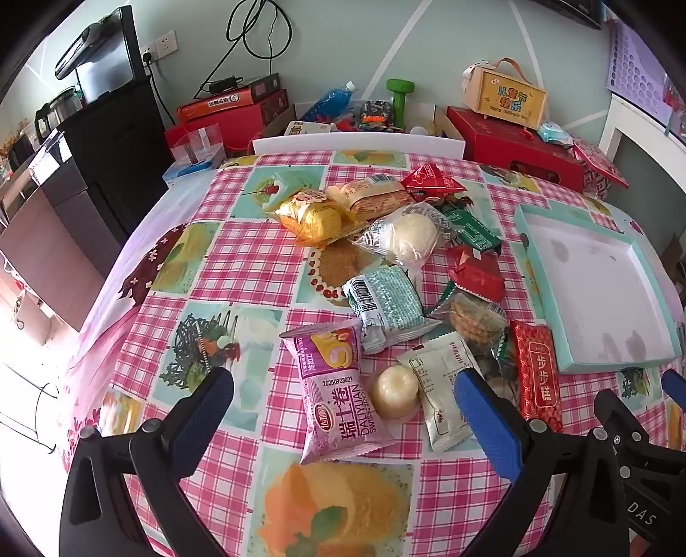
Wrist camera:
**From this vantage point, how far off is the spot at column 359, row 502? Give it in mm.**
140 mm.

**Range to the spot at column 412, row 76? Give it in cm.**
49.4 cm.

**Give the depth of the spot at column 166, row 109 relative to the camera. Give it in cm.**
55.5 cm.

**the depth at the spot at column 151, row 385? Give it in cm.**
19.3 cm.

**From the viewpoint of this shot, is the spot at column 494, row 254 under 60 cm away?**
Yes.

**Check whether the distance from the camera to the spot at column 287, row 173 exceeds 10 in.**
Yes.

